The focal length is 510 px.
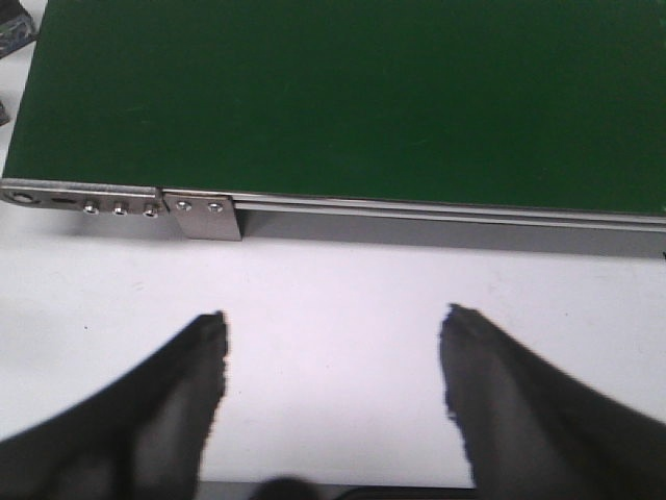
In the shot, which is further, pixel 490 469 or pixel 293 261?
pixel 293 261

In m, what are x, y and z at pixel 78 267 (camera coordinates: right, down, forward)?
(-0.151, 0.024, 0.304)

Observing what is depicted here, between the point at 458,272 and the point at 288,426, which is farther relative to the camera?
the point at 458,272

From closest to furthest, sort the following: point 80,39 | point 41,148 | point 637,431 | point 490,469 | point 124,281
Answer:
point 637,431 → point 490,469 → point 41,148 → point 80,39 → point 124,281

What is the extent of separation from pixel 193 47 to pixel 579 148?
0.215 meters

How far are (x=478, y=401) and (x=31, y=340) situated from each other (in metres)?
0.275

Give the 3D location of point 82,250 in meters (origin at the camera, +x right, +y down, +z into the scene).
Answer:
(-0.150, 0.014, 0.307)

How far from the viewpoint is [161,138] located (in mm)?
259

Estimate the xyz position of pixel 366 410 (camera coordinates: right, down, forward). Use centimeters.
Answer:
(1.9, 10.5, 29.2)

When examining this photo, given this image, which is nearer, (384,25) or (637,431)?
(637,431)

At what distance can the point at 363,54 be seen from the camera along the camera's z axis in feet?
0.935

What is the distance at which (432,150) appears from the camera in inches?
10.59

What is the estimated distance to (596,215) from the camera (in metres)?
0.267

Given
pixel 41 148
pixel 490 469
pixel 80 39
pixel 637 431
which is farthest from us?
pixel 80 39

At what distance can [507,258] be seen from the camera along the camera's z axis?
1.076 ft

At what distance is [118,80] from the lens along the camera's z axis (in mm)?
267

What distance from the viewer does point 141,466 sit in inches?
3.09

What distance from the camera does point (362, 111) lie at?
273mm

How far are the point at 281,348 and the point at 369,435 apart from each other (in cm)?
7.0

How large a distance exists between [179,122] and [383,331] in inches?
6.52

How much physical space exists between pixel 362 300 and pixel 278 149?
4.27 inches

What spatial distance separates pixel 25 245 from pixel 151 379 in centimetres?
26.7

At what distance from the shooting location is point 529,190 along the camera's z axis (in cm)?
26.6
